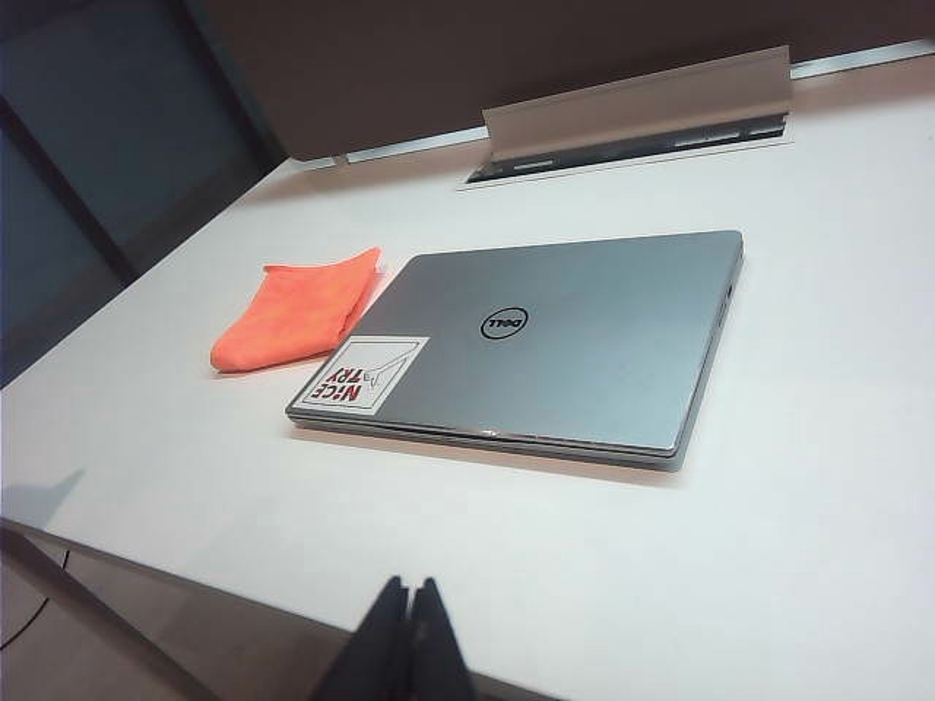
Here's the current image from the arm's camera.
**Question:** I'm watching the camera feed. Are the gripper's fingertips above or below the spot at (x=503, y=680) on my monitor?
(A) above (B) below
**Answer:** A

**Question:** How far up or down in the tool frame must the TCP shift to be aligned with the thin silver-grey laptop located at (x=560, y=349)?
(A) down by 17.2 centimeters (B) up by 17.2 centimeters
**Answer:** A

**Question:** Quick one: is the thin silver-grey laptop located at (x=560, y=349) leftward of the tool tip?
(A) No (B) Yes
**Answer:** A

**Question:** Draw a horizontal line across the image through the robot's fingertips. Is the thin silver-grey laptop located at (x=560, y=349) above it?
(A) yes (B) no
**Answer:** A

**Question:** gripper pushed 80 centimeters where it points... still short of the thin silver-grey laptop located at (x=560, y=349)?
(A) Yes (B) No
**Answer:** B

